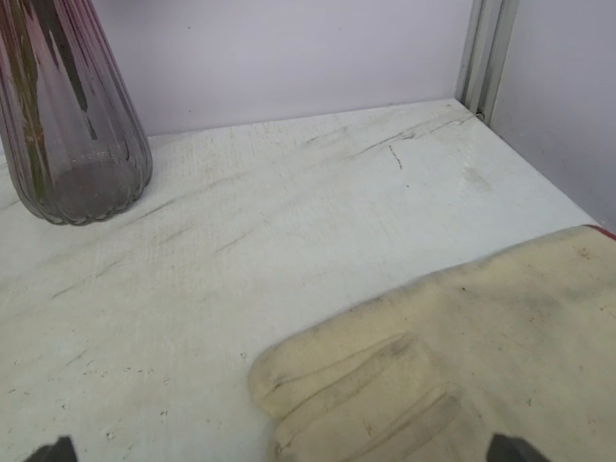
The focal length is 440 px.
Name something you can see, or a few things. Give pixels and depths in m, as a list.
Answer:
- cream work glove [540, 346]: 0.242 m

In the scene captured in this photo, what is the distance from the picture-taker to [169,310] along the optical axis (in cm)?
27.0

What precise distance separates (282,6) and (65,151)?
241 mm

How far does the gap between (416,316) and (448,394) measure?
0.044m

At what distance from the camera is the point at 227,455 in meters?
0.205

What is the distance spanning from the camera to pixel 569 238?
0.307m

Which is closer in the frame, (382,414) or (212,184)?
(382,414)

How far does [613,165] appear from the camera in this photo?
1.234 feet

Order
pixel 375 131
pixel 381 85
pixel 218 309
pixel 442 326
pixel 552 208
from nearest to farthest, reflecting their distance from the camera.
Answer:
pixel 442 326 → pixel 218 309 → pixel 552 208 → pixel 375 131 → pixel 381 85

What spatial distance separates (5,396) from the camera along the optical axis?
8.67 inches

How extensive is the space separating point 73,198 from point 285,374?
0.202m

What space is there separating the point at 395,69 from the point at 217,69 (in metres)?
0.193

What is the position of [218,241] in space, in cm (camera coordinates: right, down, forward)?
(-6.6, 0.7, 31.8)

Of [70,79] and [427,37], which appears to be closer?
[70,79]

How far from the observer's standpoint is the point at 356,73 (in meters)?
0.476

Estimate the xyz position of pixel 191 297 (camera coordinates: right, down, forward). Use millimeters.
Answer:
(-75, 39, 278)

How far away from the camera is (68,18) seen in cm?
26.4

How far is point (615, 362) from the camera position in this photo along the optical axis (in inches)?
9.46
